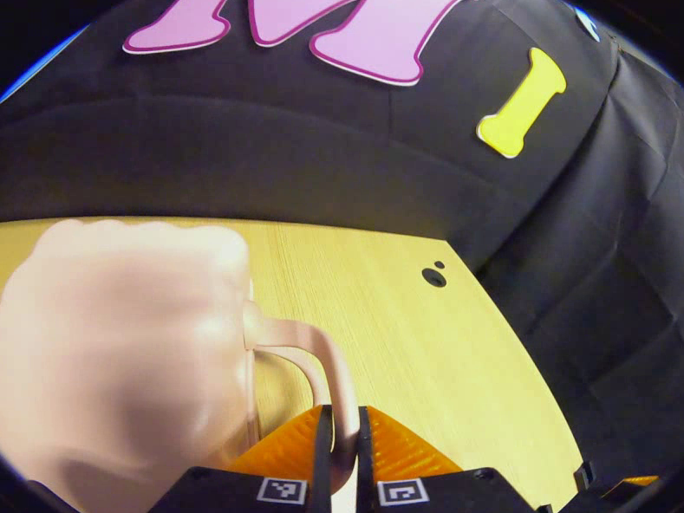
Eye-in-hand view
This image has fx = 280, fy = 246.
Compute the depth difference, the point at <302, 115> minus the point at <423, 462>. (in millimetres) Answer in a sentence.
The additional distance from the camera to the point at <302, 115>, beyond the point at <423, 462>, is 216 mm.
Find the depth of the point at <522, 198>. (in millimetres) Answer in a sentence.
The point at <522, 198> is at a depth of 529 mm.
For this image, determine the depth of the point at <500, 297>. (in millimetres) Answer in a sentence.
The z-distance from the camera to the point at <500, 297> is 687 mm.
need distance the point at <302, 115> to the point at <423, 462>
(in millimetres) Answer in a sentence.
The segment joining the point at <302, 115> and the point at <423, 462> has a length of 351 mm.
What's the distance from my viewpoint to the point at <129, 214>, in millimetres? Answer in a sentence.
The distance from the camera to the point at <129, 214> comes out to 330 mm.
Given the point at <346, 418> and the point at <487, 146>, return the one farther from the camera. Answer in a sentence.
In this photo, of the point at <346, 418> and the point at <487, 146>, the more distant one is the point at <487, 146>.
